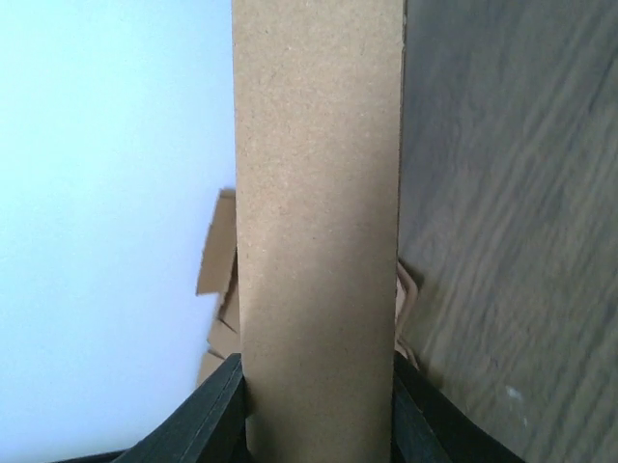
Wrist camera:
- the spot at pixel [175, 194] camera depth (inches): 22.3
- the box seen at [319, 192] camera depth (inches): 2.7
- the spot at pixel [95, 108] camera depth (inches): 18.8
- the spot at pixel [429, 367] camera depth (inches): 12.4
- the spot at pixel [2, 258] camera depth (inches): 19.5
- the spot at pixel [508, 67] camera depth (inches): 11.1
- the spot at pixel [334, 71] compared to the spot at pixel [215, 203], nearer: spot at pixel [334, 71]
